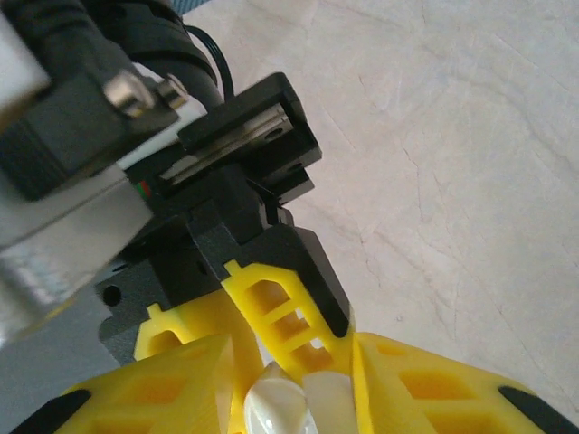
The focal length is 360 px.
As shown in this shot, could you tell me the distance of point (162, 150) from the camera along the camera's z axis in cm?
10.1

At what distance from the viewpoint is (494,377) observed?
66 mm

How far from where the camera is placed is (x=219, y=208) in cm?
9.4

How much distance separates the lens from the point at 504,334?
1.099 feet

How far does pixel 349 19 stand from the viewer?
0.458 metres

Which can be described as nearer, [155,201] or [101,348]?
[155,201]

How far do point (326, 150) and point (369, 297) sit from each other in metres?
0.179

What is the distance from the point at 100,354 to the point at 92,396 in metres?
0.474

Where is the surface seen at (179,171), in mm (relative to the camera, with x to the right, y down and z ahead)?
(-29, -13, 99)

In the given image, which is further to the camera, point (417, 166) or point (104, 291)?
point (417, 166)

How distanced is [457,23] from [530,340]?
35.3 centimetres

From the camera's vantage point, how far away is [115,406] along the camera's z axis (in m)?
0.060

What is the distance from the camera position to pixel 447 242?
1.205 feet

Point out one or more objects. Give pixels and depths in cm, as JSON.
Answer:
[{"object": "case", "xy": [325, 403], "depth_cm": 9.0}]

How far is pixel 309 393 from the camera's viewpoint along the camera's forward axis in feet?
0.304

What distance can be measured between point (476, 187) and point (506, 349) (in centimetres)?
16.1

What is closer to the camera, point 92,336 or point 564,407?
point 564,407

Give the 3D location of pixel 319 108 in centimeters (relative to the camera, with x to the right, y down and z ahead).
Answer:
(4.3, -13.7, 44.4)
